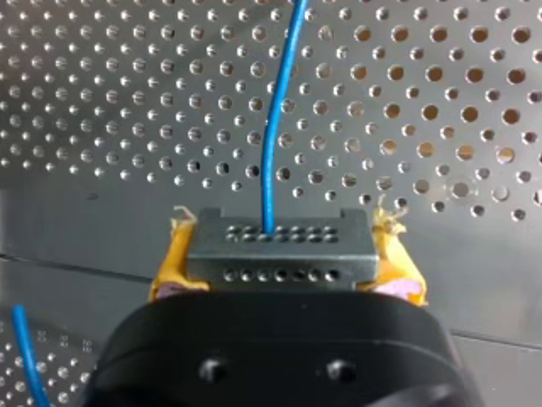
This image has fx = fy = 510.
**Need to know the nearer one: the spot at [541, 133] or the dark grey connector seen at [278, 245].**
The dark grey connector seen at [278, 245].

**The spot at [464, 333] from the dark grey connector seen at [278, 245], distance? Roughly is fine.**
205 mm.

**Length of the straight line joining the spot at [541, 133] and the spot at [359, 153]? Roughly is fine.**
92 mm.

